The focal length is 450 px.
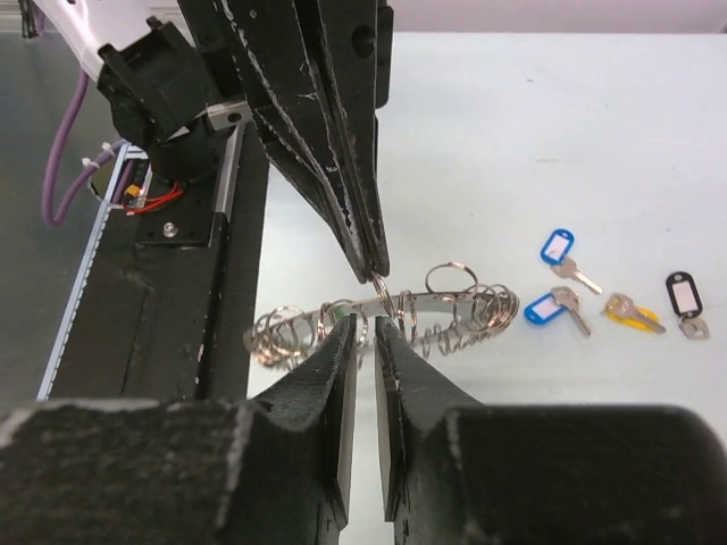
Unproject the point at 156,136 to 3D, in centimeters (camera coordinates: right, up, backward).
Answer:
(-18.5, 12.0, -38.4)

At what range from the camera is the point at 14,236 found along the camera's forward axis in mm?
442

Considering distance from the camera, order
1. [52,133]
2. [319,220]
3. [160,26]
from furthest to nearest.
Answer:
[52,133] → [319,220] → [160,26]

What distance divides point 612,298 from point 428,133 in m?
0.268

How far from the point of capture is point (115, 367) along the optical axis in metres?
0.376

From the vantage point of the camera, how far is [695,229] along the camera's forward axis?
0.460 metres

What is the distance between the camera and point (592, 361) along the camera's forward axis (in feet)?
1.274

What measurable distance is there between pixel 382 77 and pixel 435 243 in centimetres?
27.2

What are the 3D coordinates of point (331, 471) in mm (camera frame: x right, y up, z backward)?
(-7, -37, -84)

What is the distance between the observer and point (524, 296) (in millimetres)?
418

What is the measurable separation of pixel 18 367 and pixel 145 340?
0.351 ft

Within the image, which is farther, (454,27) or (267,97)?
(454,27)

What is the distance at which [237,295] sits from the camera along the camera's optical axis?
422 millimetres

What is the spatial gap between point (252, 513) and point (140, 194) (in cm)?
49.0

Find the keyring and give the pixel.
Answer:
(453, 300)

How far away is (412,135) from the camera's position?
518mm

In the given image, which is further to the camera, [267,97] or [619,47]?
[619,47]

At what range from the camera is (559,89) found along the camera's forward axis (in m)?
0.564
